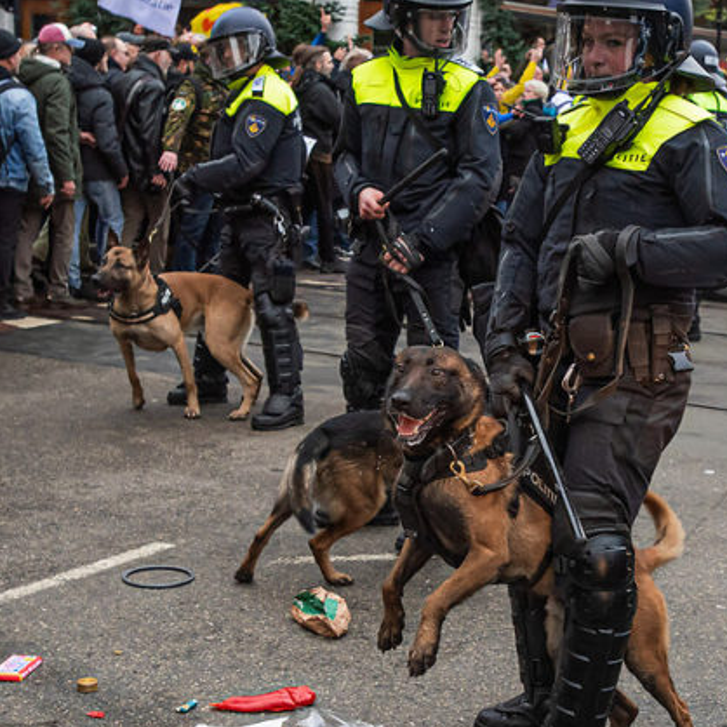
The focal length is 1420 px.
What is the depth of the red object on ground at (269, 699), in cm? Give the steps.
Edge pixels: (212, 710), (315, 692)
True span ≈ 31.0 cm
Span in pixels = √((315 − 212)² + (710 − 692)²) = 105 px
Depth = focal length × true span ÷ span in pixels = 1420 × 31.0 ÷ 105 = 419.2 cm
